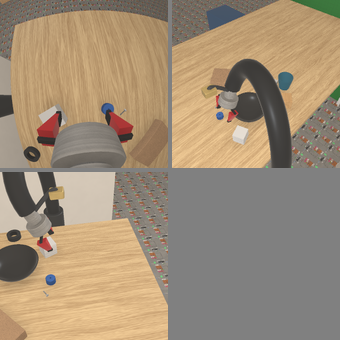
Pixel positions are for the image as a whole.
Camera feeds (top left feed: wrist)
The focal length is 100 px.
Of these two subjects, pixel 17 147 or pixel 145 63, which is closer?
pixel 145 63

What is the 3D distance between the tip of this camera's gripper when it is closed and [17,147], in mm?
746

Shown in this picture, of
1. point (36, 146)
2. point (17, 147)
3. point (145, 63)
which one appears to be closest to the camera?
point (36, 146)

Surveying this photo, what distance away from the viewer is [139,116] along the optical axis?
0.290 metres

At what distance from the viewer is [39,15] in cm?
124.9

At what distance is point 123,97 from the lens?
29.3 cm

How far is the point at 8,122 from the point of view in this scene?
516mm

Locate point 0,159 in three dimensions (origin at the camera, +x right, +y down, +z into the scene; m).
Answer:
(-0.477, 0.445, 0.307)

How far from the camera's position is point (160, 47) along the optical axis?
0.324 meters

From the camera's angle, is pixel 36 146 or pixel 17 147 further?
pixel 17 147

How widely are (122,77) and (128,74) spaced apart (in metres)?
0.026

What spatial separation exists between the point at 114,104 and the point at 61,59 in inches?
8.24

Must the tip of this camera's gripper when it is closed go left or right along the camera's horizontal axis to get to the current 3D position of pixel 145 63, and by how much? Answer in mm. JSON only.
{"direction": "right", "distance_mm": 225}

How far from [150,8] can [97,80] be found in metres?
2.533

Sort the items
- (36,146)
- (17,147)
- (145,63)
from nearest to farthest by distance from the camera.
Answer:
(36,146)
(145,63)
(17,147)

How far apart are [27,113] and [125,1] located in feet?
7.596

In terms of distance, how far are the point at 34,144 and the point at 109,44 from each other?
418mm

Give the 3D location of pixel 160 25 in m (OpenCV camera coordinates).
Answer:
(0.391, -0.293, 0.341)

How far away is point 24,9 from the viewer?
1252 mm

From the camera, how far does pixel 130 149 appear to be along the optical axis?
27.8cm

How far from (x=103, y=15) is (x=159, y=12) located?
2553 millimetres

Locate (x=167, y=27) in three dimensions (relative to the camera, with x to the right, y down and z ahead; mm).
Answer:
(455, -299, 345)

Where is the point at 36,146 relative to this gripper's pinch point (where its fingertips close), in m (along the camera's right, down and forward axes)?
(-0.154, 0.155, 0.098)

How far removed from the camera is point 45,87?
0.920ft

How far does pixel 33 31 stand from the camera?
29.5 cm
